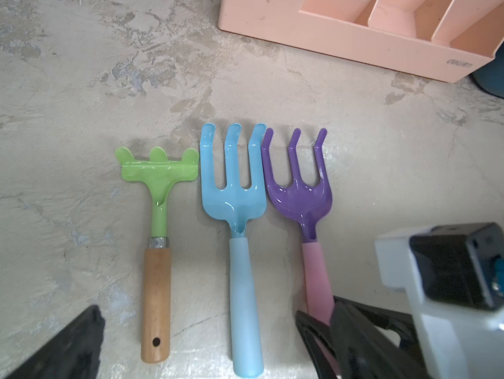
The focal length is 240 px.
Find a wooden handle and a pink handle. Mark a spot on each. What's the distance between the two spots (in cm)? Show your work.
Wooden handle: pixel (158, 255), depth ≈ 19.4 cm
Pink handle: pixel (319, 289), depth ≈ 21.0 cm
Offset across the image ≈ 14.3 cm
Depth offset = 21.0 - 19.4 = 1.6 cm
Total distance = √(offset across the image² + depth offset²) = √(14.3² + 1.6²) = 14.4 cm
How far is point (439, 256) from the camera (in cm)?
11.7
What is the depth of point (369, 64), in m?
0.299
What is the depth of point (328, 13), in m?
0.264
